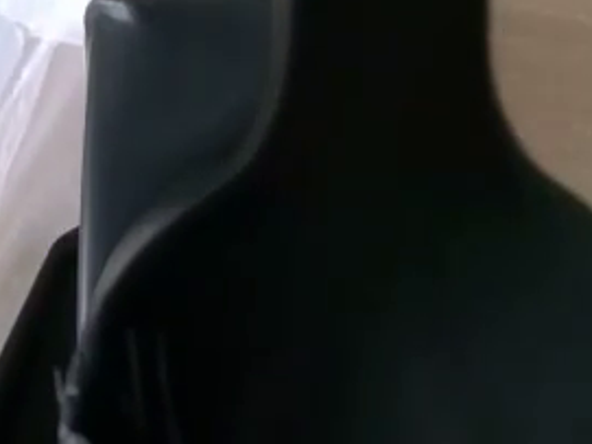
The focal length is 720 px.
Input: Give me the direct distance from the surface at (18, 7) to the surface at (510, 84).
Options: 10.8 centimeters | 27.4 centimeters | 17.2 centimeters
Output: 27.4 centimeters
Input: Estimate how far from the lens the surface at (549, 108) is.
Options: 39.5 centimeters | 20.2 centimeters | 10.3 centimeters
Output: 39.5 centimeters
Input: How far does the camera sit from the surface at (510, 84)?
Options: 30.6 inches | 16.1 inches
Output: 16.1 inches
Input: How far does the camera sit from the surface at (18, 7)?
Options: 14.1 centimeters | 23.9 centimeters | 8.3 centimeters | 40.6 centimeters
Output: 40.6 centimeters
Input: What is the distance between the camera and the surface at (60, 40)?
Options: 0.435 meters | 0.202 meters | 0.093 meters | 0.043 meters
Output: 0.435 meters
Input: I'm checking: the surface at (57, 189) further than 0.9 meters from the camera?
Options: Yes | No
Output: No
